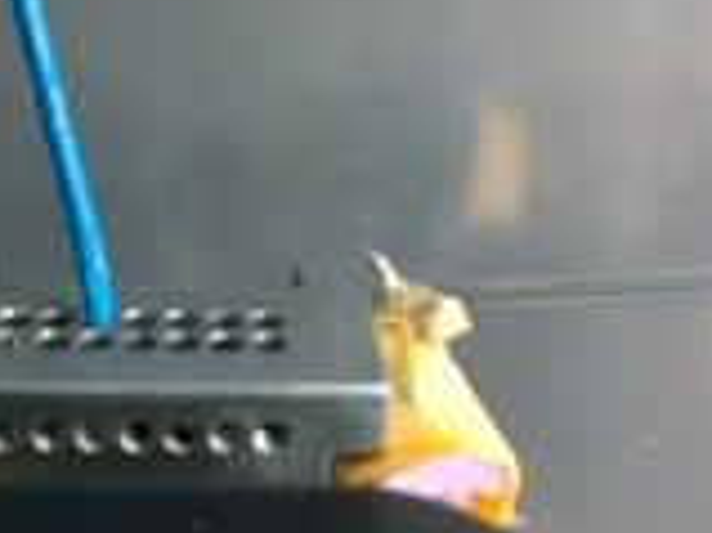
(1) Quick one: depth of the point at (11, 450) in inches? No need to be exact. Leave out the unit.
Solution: 4
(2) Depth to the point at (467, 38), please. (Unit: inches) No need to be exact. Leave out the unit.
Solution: 9
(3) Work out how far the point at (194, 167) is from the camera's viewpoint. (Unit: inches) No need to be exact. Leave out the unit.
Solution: 10
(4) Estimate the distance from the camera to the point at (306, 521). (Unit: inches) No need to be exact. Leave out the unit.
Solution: 3
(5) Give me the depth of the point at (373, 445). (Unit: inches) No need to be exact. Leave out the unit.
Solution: 4
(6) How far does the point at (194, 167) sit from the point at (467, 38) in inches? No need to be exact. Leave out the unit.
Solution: 2
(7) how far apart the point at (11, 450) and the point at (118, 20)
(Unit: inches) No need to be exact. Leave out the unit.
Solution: 6
